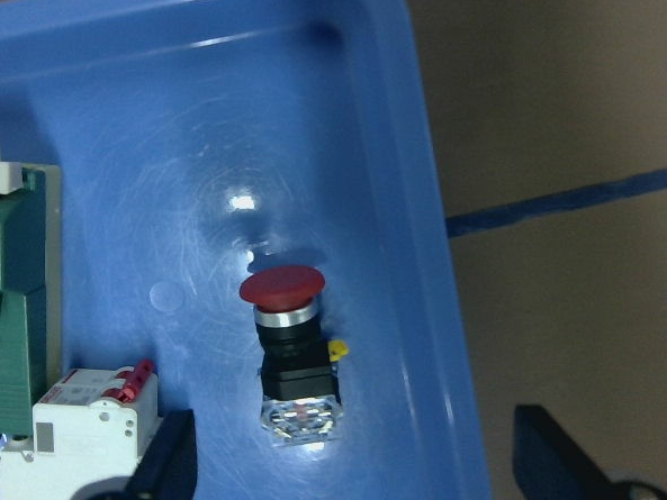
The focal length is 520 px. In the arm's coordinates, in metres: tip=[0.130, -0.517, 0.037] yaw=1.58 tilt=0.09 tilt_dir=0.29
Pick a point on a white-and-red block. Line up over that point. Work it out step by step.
White-and-red block: at (82, 425)
Going straight down, the gripper lands at: (337, 350)
Error right in the image ≈ -0.096 m
Error up in the image ≈ -0.019 m
Image right, in the arm's axes = (cos(yaw), sin(yaw)) = (cos(1.58), sin(1.58)) = (-0.009, 1.000)
Image up, in the arm's axes = (-sin(yaw), cos(yaw)) = (-1.000, -0.009)
Move = error right · image right + error up · image up = -0.096 · (-0.009, 1.000) + (-0.019) · (-1.000, -0.009) = (0.020, -0.096) m
Goal = tip + move = (0.130, -0.517) + (0.020, -0.096) = (0.150, -0.613) m
Distance to move = √(0.020² + (-0.096)²) = 0.098 m
Already lined up (within 0.02 m)? 0.098 ≥ 0.02, so no
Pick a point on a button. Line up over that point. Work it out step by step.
Button: at (290, 348)
Going straight down, the gripper lands at: (337, 350)
Error right in the image ≈ -0.019 m
Error up in the image ≈ 0.006 m
Image right, in the arm's axes = (cos(yaw), sin(yaw)) = (cos(1.58), sin(1.58)) = (-0.009, 1.000)
Image up, in the arm's axes = (-sin(yaw), cos(yaw)) = (-1.000, -0.009)
Move = error right · image right + error up · image up = -0.019 · (-0.009, 1.000) + 0.006 · (-1.000, -0.009) = (-0.006, -0.019) m
Goal = tip + move = (0.130, -0.517) + (-0.006, -0.019) = (0.124, -0.536) m
Distance to move = √((-0.006)² + (-0.019)²) = 0.01992 m
Already lined up (within 0.02 m)? 0.01992 < 0.02, so yes
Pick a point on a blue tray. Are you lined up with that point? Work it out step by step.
Blue tray: at (227, 128)
Going straight down, the gripper lands at: (337, 350)
Error right in the image ≈ -0.041 m
Error up in the image ≈ 0.088 m
Image right, in the arm's axes = (cos(yaw), sin(yaw)) = (cos(1.58), sin(1.58)) = (-0.009, 1.000)
Image up, in the arm's axes = (-sin(yaw), cos(yaw)) = (-1.000, -0.009)
Move = error right · image right + error up · image up = -0.041 · (-0.009, 1.000) + 0.088 · (-1.000, -0.009) = (-0.088, -0.042) m
Goal = tip + move = (0.130, -0.517) + (-0.088, -0.042) = (0.042, -0.559) m
Distance to move = √((-0.088)² + (-0.042)²) = 0.098 m
Lined up (within 0.02 m)? 0.098 ≥ 0.02, so no
